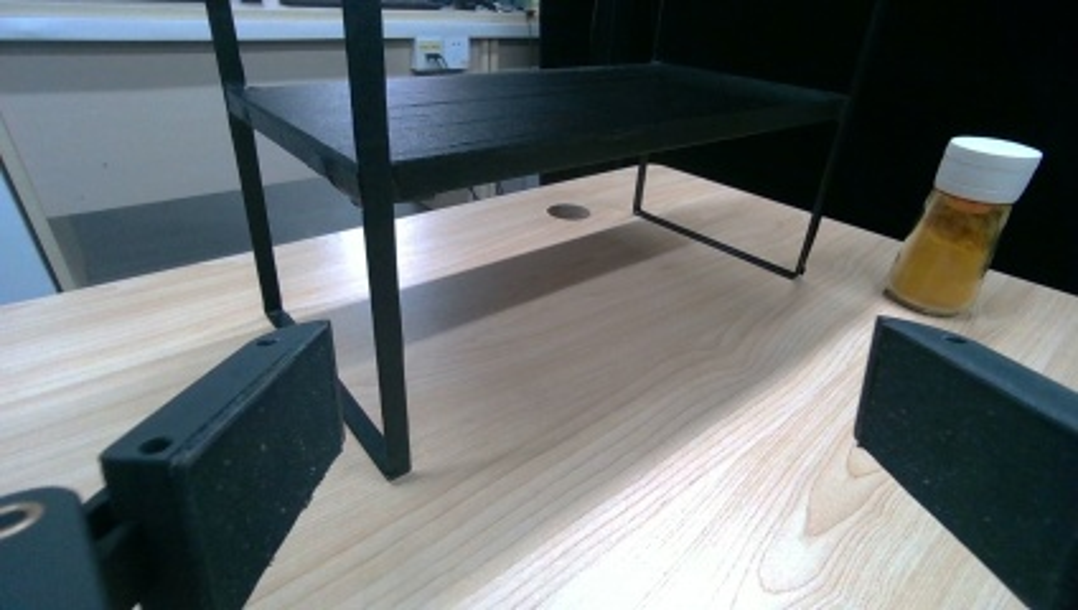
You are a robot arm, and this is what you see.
The true length of the jar at x=962, y=227, not its pixel size, is 17 centimetres.
The distance from the camera to the jar at x=962, y=227 is 50 centimetres.
